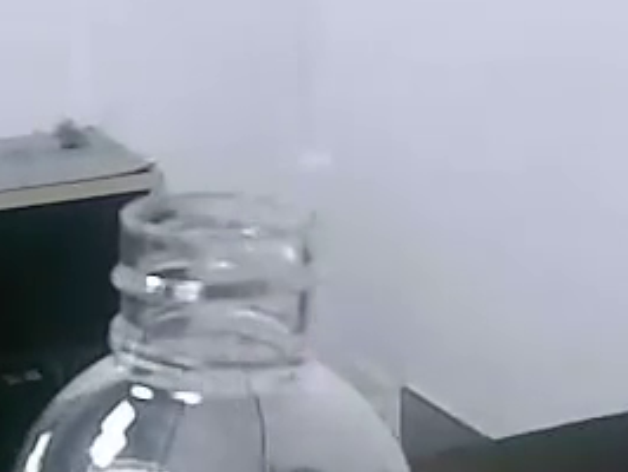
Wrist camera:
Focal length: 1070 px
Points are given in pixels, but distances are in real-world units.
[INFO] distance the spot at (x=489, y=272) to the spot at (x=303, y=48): 0.55 metres
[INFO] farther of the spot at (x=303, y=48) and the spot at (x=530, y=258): the spot at (x=303, y=48)
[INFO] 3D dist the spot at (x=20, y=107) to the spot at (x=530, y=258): 0.86 metres
